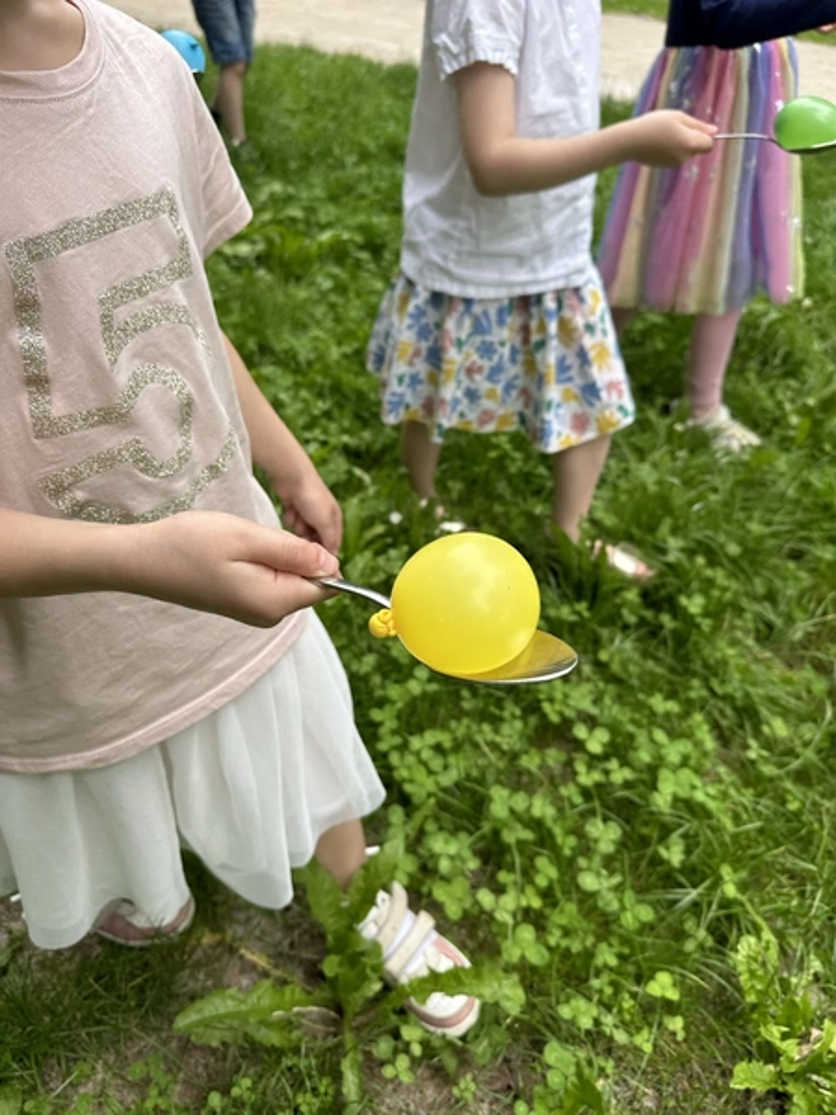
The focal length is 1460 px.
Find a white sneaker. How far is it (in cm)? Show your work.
Position in the image: (725, 432)
Endpoints: (690, 419), (758, 445)
Size in pixels = √((758 - 690)² + (445 - 419)²) = 73 px
Physical size ≈ 10.2 cm
Distance from the camera = focal length · physical size / size in pixels = 1460 · 10.2 / 73 = 204.0 cm
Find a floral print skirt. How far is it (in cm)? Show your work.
Position in the image: (502, 363)
Endpoints: (368, 348), (627, 380)
Size in pixels = √((627 - 368)² + (380 - 348)²) = 261 px
Physical size ≈ 28.6 cm
Distance from the camera = focal length · physical size / size in pixels = 1460 · 28.6 / 261 = 160.0 cm
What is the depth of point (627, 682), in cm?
165.6
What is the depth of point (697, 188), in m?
1.845
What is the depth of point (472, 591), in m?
1.012
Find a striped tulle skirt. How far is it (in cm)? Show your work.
Position in the image: (712, 192)
Endpoints: (682, 313), (747, 47)
Size in pixels = √((747 - 682)² + (313 - 47)²) = 274 px
Physical size ≈ 34.8 cm
Distance from the camera = focal length · physical size / size in pixels = 1460 · 34.8 / 274 = 185.4 cm
